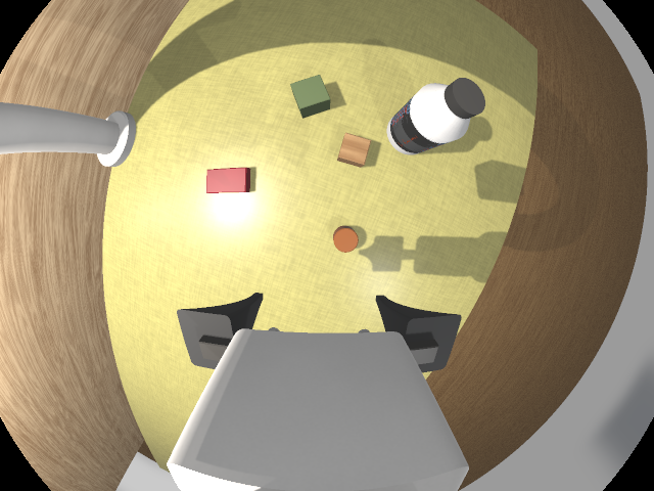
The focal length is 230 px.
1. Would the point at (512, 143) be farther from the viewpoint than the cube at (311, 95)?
Yes.
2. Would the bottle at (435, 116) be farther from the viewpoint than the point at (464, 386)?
No.
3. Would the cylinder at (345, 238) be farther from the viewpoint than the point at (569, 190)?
No.
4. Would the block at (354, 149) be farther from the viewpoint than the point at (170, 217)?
No.
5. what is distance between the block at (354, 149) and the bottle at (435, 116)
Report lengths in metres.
0.097
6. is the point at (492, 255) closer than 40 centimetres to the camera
Yes.
